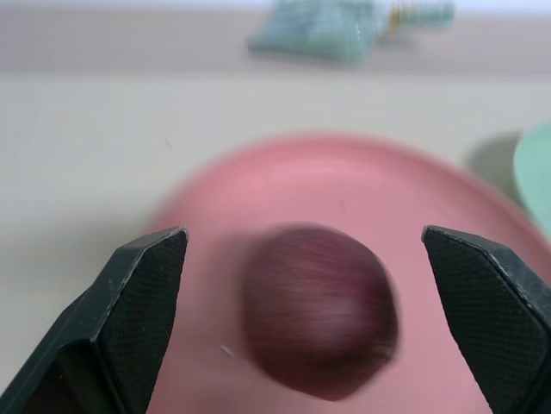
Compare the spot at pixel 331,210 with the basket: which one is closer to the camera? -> I can't spot any basket.
How far away from the viewer does the dark red-purple fruit sit (cm)? -> Depth: 10.1 centimetres.
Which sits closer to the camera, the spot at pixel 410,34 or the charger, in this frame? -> I'd need a view that shows the charger, and this one doesn't.
Hey, which is nearer the camera, the spot at pixel 467,306 or the spot at pixel 424,172? -> The spot at pixel 467,306 sits closer.
